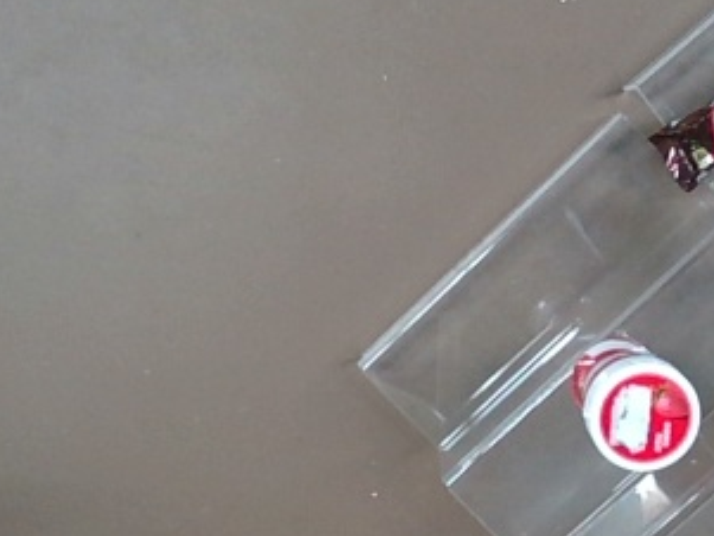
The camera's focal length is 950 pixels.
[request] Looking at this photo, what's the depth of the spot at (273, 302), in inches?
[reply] That's 24 in.
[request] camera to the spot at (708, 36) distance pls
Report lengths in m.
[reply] Somewhere near 0.57 m.
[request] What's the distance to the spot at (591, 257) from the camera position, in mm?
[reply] That's 586 mm.
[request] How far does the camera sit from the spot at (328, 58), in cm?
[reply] Approximately 59 cm.
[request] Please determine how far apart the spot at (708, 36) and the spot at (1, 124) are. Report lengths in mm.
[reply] Just about 436 mm.
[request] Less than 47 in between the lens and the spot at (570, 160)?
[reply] Yes
